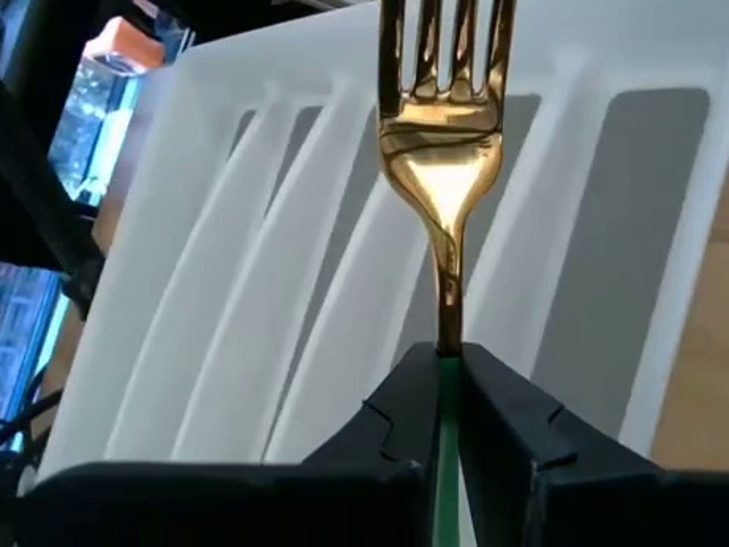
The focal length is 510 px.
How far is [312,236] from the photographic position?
0.788ft

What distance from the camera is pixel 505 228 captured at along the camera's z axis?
17.1cm

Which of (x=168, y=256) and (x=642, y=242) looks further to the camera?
(x=168, y=256)

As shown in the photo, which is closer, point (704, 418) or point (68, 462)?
point (704, 418)

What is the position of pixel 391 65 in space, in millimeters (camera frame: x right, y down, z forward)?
(5, -38, 95)

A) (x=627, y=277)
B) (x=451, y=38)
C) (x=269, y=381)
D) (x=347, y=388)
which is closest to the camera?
(x=451, y=38)

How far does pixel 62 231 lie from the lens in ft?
1.04

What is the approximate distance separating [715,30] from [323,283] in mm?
171

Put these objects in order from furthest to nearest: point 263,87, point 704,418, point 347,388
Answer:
point 263,87
point 347,388
point 704,418

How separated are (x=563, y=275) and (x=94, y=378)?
0.857ft

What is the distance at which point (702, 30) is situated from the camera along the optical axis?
0.16 metres

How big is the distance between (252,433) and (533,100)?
176 millimetres

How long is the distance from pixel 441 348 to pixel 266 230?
0.17 metres

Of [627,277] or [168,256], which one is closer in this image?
[627,277]

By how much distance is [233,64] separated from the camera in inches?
11.40

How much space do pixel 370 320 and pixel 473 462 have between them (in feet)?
0.37

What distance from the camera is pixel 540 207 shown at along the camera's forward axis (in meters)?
0.17

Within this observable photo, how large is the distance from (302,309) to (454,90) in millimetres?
148

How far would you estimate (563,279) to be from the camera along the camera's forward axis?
6.83 inches

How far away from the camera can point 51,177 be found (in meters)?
0.31

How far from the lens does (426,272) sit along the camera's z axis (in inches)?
7.69

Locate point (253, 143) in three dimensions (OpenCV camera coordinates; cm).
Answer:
(-6.2, -7.4, 29.3)

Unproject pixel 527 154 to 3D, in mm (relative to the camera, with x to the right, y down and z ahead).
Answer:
(58, -43, 182)
